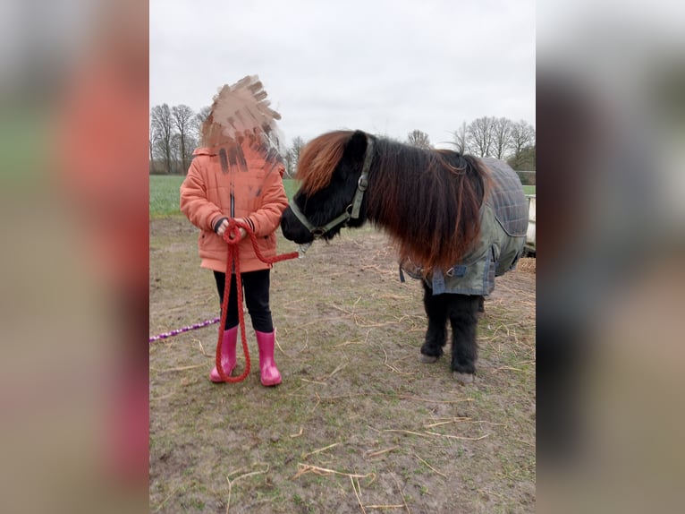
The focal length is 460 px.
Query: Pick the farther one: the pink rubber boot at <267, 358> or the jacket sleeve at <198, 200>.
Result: pink rubber boot
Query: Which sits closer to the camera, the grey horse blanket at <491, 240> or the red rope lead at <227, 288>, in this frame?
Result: red rope lead
